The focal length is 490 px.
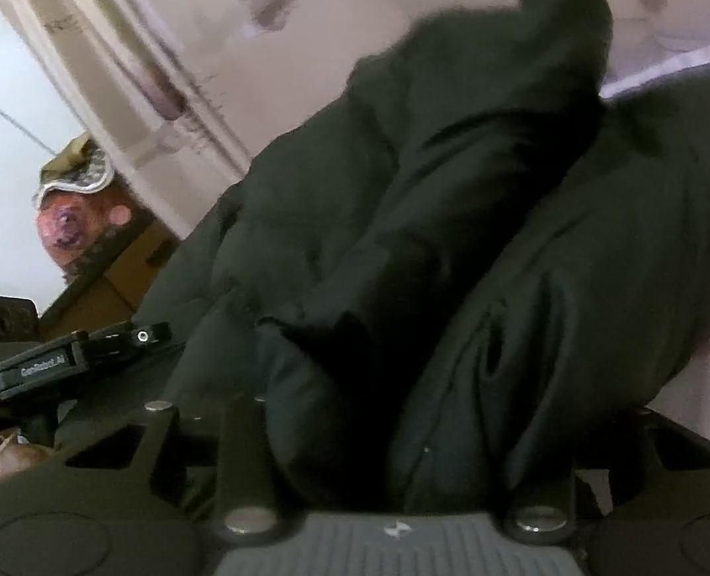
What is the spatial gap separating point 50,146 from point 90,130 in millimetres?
539

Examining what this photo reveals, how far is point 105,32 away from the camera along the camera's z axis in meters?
0.79

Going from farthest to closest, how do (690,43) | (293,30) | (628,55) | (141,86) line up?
1. (141,86)
2. (293,30)
3. (628,55)
4. (690,43)

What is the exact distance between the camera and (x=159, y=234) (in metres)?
1.15

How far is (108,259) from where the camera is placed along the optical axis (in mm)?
1109

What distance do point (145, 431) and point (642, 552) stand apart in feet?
0.26

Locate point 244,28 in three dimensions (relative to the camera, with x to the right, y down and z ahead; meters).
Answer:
(-0.179, -0.397, 0.673)

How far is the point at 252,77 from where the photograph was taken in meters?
0.73

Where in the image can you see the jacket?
(469,215)

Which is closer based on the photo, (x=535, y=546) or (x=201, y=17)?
(x=535, y=546)

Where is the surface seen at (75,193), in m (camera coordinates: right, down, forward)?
(-0.730, -0.233, 1.117)

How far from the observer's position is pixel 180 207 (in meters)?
1.15

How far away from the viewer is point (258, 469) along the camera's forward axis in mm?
69

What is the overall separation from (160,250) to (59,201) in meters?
0.33

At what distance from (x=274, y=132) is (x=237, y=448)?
785mm

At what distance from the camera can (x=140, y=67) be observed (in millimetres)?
809

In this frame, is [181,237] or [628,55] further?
[181,237]

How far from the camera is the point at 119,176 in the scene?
1142 millimetres
